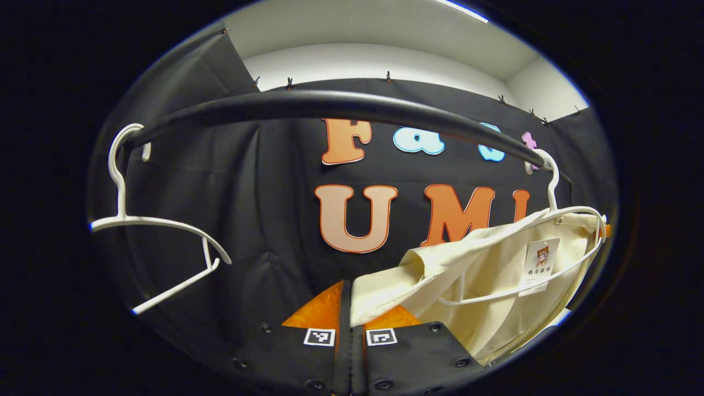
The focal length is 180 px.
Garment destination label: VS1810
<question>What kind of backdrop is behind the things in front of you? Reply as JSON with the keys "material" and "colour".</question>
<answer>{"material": "fabric", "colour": "black"}</answer>
<question>Work out how far the spot at <363, 255> is from the black rail at <330, 107>. Give it in centimeters.</question>
<answer>71.4 cm.</answer>
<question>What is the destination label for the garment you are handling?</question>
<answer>The garment's destination label is VS1810.</answer>
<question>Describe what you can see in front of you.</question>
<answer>A dark bar runs across the view with a white hanger on it at each side, the left one empty and the right one holding a cream-coloured garment. Behind it, colourful cut-out letters, including a large U and M, are fixed to a black cloth. At the bottom, your gripper's two black and orange fingers, each with a square black-and-white marker, are by the garment's edge.</answer>
